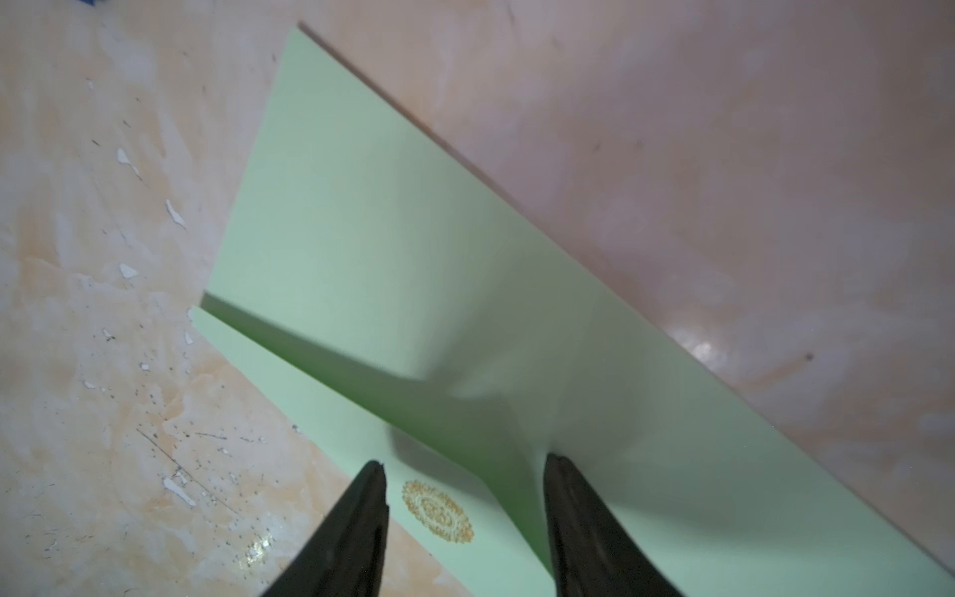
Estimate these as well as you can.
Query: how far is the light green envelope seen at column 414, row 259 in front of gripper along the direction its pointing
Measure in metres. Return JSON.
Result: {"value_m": 0.029}
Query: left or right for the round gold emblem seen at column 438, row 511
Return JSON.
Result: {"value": "left"}
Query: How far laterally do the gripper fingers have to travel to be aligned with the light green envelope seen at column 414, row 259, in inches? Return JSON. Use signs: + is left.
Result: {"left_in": 0.6}
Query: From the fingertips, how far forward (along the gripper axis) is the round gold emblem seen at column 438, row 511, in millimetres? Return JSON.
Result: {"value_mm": 10}
